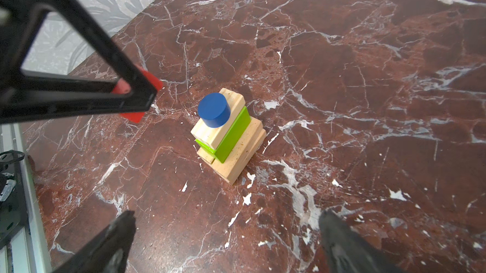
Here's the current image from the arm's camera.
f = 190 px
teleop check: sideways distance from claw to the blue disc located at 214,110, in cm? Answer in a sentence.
The side offset from the fingertips to the blue disc located at 214,110 works out to 0.8 cm left.
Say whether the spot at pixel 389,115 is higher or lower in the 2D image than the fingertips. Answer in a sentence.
In the 2D image, the spot at pixel 389,115 appears higher than the fingertips.
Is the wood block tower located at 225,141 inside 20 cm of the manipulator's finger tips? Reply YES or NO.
YES
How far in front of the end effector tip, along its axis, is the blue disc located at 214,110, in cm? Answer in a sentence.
Looking down the gripper's axis, the fingertips are behind the blue disc located at 214,110 by 9.8 cm.
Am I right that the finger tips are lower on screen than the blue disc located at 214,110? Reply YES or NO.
YES.
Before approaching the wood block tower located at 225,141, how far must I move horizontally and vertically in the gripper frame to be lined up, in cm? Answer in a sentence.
The in-plane displacement from the gripper axis to the wood block tower located at 225,141 amounts to 0.3 cm right and 2.7 cm down.
